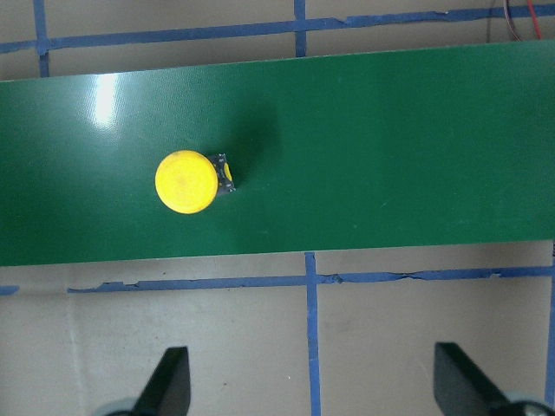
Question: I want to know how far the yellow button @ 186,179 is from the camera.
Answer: ~25.5 centimetres

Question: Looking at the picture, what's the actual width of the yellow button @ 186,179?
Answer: ~3.9 centimetres

